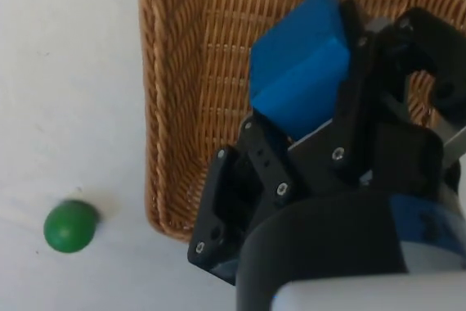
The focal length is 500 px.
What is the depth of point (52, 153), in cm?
41.8
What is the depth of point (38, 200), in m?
0.454
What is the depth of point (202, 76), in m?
0.350
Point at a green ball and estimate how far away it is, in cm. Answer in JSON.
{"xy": [69, 224], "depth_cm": 42.8}
